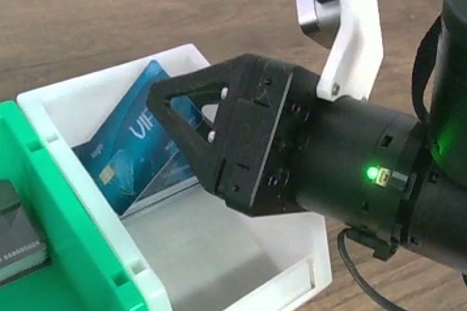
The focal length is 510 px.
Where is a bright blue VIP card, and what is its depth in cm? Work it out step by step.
Position in the image: (131, 158)
Endpoints: (116, 106), (173, 191)
Apparent size = sqrt((173 - 116)^2 + (191 - 106)^2) = 102 px
Physical size ≈ 6.6 cm
Distance from the camera = focal length * physical size / apparent size = 510 * 6.6 / 102 = 33.0 cm
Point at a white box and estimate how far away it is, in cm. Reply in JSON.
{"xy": [219, 275], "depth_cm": 34.6}
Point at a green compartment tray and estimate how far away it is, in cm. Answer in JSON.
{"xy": [79, 309], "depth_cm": 30.4}
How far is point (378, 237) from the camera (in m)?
0.22
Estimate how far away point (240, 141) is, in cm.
21.4
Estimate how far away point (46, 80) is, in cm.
39.7
